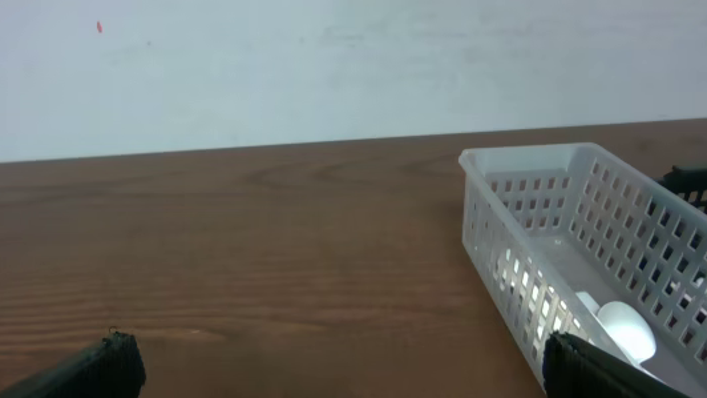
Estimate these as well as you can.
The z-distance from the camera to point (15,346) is 11.8 inches.
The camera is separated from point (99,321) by 12.7 inches.
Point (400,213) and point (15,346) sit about 13.7 inches from each other.
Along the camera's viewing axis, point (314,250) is 15.8 inches out.
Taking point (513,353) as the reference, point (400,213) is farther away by 6.1 inches.
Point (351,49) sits 21.3 inches from the camera.
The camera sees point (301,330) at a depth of 12.5 inches.
